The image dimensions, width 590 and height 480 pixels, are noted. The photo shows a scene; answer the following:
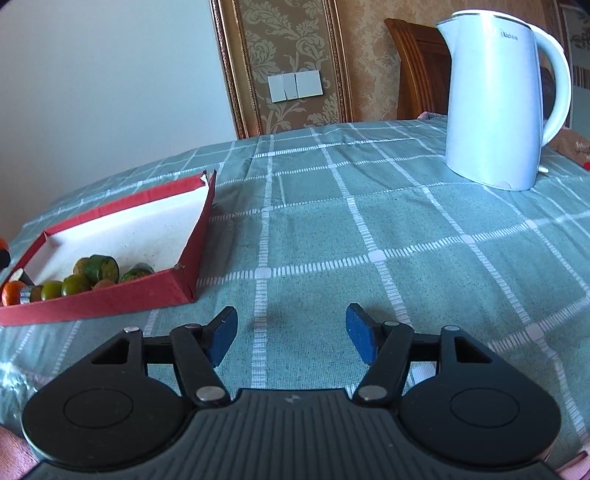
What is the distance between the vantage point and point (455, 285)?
6.51 inches

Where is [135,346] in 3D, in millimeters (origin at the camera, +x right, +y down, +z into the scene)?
(-50, 32, 73)

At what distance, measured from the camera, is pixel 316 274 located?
0.655 ft

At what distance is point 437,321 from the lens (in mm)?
147

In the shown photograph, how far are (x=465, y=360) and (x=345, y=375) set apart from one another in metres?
0.075

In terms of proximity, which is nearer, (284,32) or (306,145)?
(306,145)

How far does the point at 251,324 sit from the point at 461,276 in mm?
150

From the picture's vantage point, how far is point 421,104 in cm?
80.7

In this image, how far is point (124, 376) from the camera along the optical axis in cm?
5.6

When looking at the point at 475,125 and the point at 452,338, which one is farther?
the point at 475,125

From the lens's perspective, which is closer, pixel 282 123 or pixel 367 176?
pixel 367 176

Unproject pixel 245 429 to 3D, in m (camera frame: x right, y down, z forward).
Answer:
(-0.009, 0.036, 0.045)

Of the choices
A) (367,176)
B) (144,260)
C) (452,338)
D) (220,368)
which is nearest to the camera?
(452,338)

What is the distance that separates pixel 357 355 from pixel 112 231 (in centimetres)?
33.5

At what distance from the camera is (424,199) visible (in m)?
0.263

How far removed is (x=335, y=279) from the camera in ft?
0.633

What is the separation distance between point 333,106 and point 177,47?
545 millimetres

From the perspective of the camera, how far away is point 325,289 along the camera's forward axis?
18.6 centimetres

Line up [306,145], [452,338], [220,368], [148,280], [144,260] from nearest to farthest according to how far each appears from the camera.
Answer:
1. [452,338]
2. [220,368]
3. [148,280]
4. [144,260]
5. [306,145]

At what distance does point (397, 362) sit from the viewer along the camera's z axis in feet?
0.224

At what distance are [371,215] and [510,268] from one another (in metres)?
0.138

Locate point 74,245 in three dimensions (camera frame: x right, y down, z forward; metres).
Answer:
(-0.314, -0.001, 0.306)

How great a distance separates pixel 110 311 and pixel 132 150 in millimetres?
777
